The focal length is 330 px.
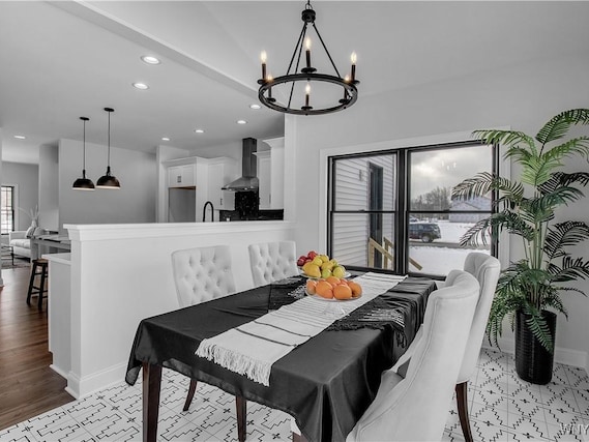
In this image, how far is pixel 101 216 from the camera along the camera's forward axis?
6.94 meters

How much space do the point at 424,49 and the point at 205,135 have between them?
4.03 meters

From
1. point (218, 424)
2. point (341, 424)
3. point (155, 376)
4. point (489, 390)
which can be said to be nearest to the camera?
point (341, 424)

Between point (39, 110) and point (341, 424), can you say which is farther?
point (39, 110)

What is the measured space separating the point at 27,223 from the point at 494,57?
12.2 meters

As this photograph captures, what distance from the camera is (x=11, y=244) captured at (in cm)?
865

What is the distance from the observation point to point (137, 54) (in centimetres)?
309

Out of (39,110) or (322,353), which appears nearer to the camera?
(322,353)

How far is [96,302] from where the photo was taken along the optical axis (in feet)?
7.86

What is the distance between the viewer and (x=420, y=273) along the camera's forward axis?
3.66m

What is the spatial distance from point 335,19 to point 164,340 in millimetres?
3093

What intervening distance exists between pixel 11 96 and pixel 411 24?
4.74 metres

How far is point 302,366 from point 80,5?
2675 mm

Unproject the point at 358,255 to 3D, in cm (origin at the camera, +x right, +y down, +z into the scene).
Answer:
(81, 43, 421)

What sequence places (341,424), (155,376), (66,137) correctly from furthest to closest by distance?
1. (66,137)
2. (155,376)
3. (341,424)

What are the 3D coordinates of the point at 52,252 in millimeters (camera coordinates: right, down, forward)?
(-5298, 680, 7231)

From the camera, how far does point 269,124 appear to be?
5.38 meters

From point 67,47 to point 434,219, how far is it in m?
3.91

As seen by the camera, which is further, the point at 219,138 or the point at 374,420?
the point at 219,138

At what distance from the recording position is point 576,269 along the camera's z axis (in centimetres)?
255

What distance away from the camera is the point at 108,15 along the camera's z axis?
93.8 inches

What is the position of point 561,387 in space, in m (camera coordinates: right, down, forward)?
(2.01, 1.25, 2.53)

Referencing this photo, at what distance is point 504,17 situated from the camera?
2767mm
